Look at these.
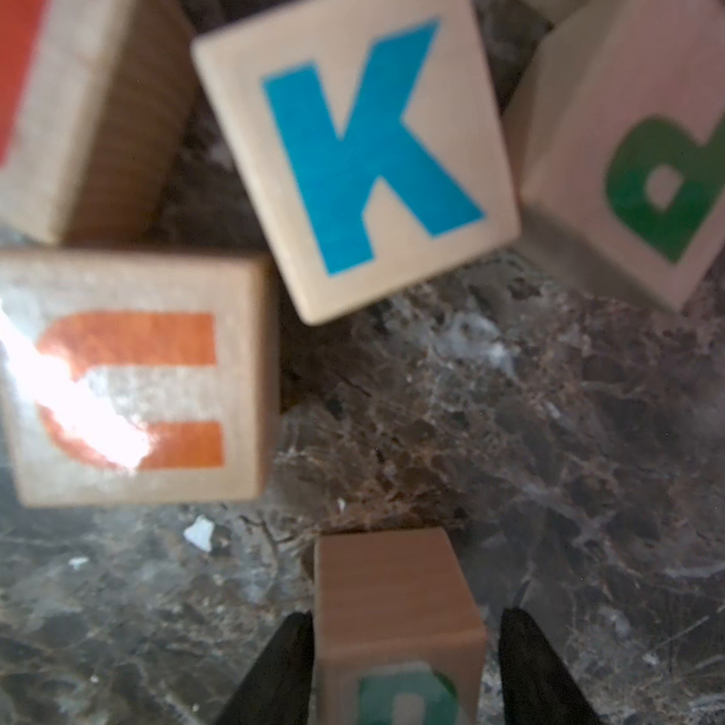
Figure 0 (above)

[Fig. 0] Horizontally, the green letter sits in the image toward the right.
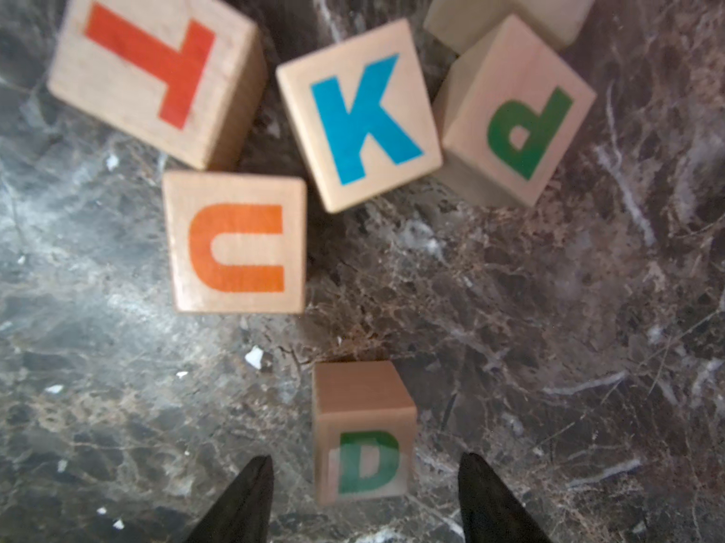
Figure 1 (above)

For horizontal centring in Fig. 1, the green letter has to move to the left.
